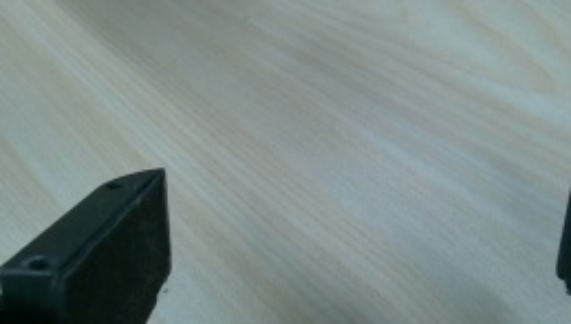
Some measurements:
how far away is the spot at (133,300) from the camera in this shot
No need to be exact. 0.08m, roughly.
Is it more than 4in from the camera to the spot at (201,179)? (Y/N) Y
